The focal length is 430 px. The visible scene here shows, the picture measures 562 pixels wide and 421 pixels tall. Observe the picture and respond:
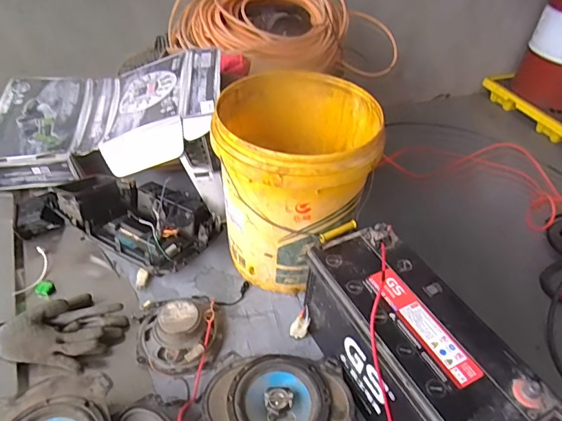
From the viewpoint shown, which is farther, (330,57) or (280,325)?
(330,57)

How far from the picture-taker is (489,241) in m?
1.82

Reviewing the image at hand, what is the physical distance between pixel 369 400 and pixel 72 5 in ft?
5.44

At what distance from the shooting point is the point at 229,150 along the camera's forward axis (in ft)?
2.24

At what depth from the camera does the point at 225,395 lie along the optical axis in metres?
0.68

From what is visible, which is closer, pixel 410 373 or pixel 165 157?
pixel 410 373

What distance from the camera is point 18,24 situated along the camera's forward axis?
158.8cm

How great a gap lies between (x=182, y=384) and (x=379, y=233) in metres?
0.43

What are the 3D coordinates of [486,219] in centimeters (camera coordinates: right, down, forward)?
(88.3, 3.7, 184.0)

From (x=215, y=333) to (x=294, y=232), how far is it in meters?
0.25

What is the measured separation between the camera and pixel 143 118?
3.122 ft

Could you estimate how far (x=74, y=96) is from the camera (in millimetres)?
1080

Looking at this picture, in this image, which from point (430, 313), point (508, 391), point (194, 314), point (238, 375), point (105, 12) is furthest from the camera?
point (105, 12)

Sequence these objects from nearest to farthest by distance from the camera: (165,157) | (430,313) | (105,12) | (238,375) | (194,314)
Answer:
(430,313), (238,375), (194,314), (165,157), (105,12)

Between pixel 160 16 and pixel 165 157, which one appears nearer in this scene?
pixel 165 157

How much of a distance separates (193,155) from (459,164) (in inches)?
55.83

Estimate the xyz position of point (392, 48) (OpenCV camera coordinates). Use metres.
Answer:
(0.387, -0.561, 1.482)

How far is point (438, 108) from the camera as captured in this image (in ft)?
7.31

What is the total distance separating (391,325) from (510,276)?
1398 mm

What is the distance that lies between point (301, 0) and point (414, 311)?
114.8cm

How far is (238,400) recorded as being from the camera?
671 mm

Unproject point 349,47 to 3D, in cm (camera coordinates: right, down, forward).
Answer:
(24.0, -57.2, 150.2)

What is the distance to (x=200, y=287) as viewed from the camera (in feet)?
2.96
